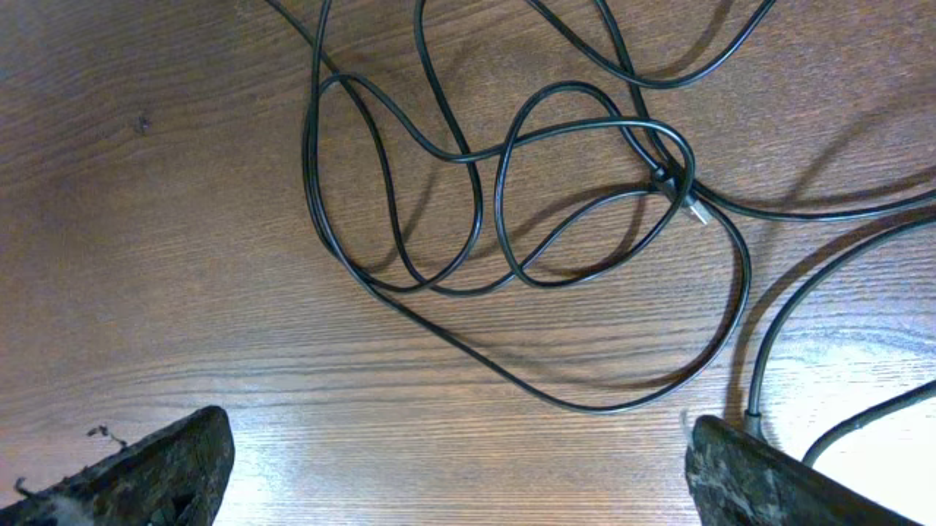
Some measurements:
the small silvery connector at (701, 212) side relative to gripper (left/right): right
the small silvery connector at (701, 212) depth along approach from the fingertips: 4.9 inches
